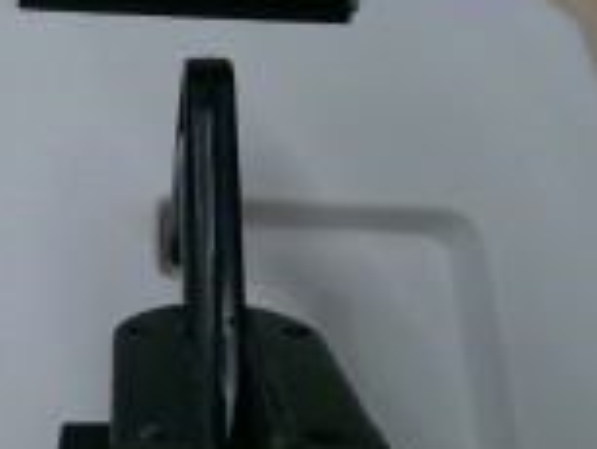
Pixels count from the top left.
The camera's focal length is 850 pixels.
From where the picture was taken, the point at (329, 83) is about 0.172 m away.
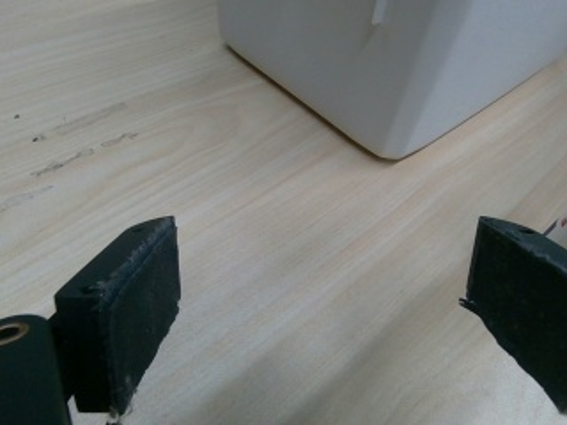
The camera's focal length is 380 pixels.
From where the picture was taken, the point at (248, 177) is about 0.188 m away.
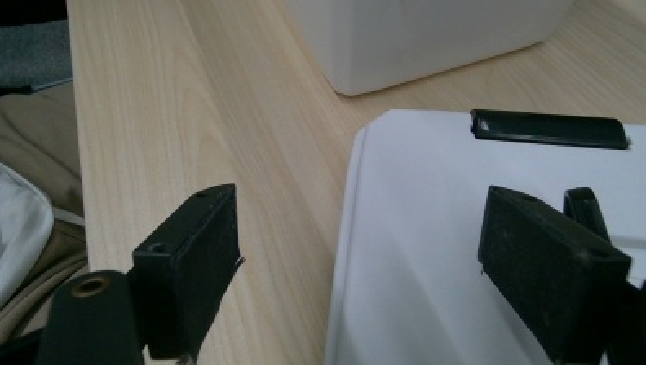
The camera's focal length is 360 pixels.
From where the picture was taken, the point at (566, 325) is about 0.069 m away.
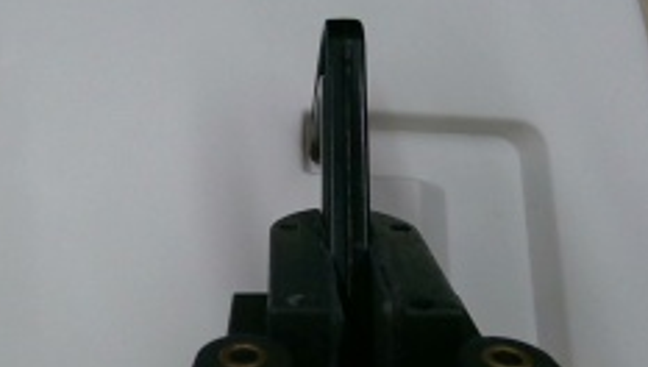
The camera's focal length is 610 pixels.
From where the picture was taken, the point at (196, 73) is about 0.163 m away.
